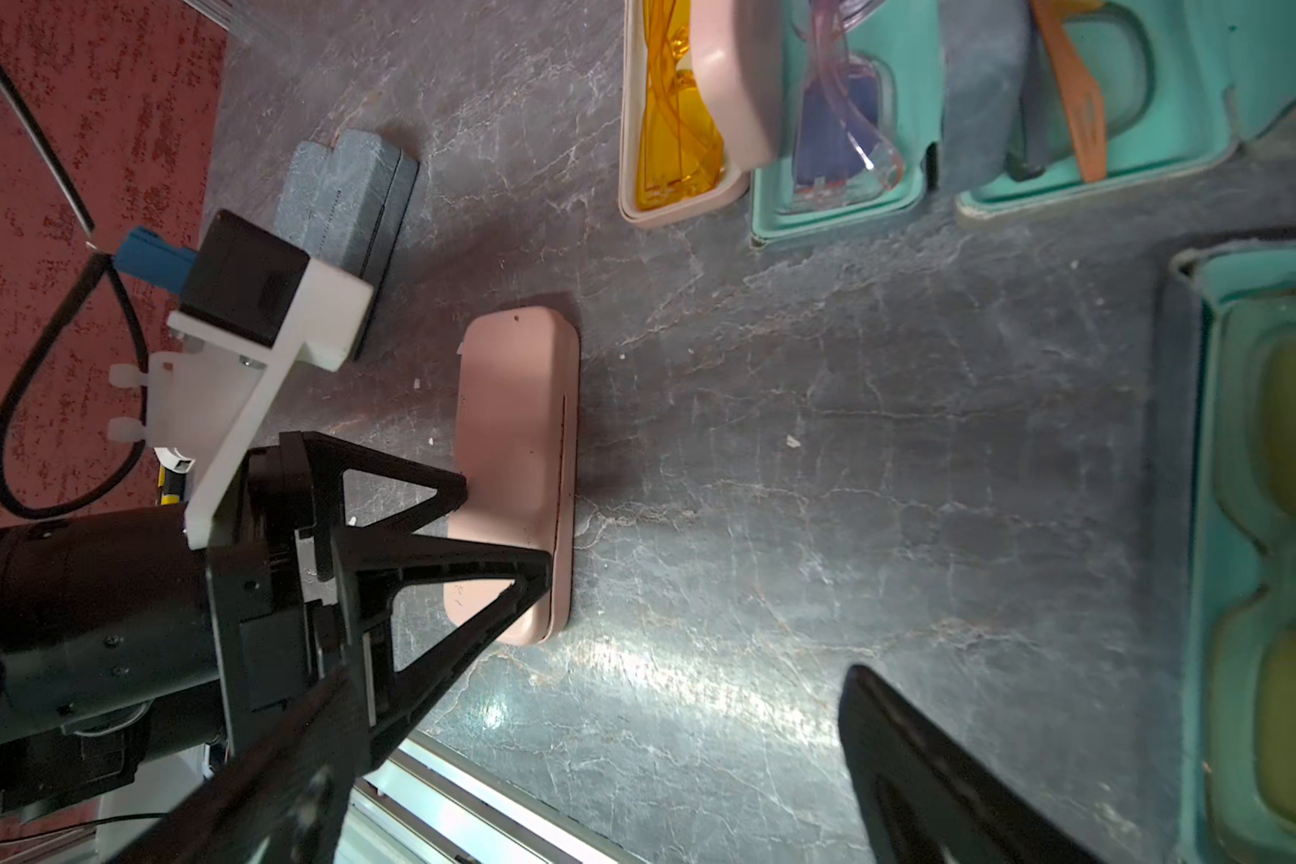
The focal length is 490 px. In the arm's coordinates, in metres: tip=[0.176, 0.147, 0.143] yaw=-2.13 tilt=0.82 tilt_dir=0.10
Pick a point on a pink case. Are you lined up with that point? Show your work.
Pink case: at (520, 349)
Spot straight below the gripper: (773, 596)
Error right in the image ~ -0.117 m
Error up in the image ~ 0.112 m
Image right, in the arm's axes = (cos(yaw), sin(yaw)) = (cos(-2.13), sin(-2.13)) = (-0.531, -0.848)
Image up, in the arm's axes = (-sin(yaw), cos(yaw)) = (0.848, -0.531)
Move = error right * image right + error up * image up = -0.117 * (-0.531, -0.848) + 0.112 * (0.848, -0.531) = (0.157, 0.040) m
New position = tip + move = (0.176, 0.147) + (0.157, 0.040) = (0.333, 0.187) m
Distance to move = sqrt(0.157**2 + 0.040**2) = 0.162 m
Lined up (within 0.02 m)? 0.162 >= 0.02, so no
